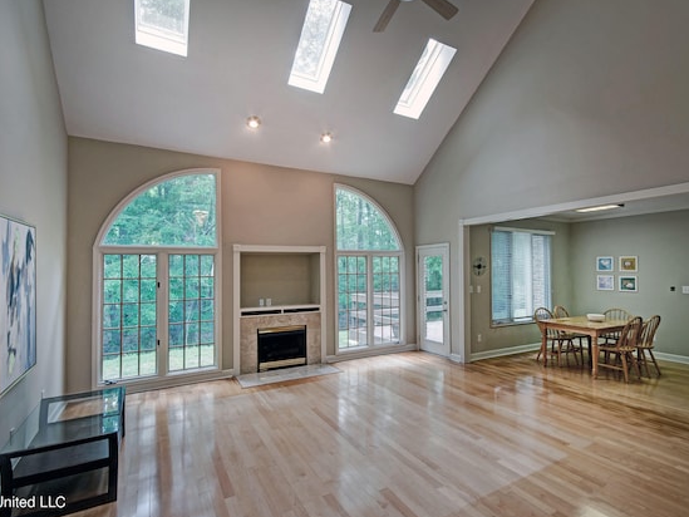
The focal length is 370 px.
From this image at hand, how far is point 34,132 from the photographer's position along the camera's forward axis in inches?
137

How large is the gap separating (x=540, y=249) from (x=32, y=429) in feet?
26.2

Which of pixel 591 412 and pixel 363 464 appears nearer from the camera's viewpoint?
pixel 363 464

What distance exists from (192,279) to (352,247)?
8.87ft

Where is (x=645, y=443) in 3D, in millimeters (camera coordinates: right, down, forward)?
(2732, 1677, 3249)

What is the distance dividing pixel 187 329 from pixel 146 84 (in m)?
3.22

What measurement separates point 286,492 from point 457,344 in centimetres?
433

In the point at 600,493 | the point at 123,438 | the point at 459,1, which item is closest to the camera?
the point at 600,493

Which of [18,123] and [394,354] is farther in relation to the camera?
[394,354]

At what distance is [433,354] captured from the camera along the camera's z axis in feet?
22.4

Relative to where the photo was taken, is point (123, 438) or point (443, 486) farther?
point (123, 438)

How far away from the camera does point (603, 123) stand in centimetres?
418

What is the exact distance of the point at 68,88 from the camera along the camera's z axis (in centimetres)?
439

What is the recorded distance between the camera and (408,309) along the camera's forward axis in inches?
285

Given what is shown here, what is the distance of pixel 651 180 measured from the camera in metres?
3.77

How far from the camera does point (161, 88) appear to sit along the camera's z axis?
457 cm

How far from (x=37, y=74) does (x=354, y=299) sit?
16.6 feet

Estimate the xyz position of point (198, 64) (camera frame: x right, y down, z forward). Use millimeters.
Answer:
(-1694, -2269, 4429)

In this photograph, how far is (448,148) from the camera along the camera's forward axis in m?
6.46

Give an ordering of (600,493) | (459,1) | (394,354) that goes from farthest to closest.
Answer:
(394,354) → (459,1) → (600,493)

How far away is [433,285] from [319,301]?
2.16 metres

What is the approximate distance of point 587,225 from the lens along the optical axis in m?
7.51

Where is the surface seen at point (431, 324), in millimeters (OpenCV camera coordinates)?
(1653, 1251, 6973)
